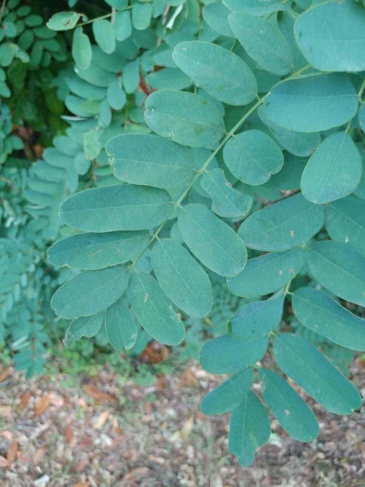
If I'm looking through this camera, how far away is the dry brown leaf at column 99, row 394? (Unit: metres)
Answer:
1.29 meters
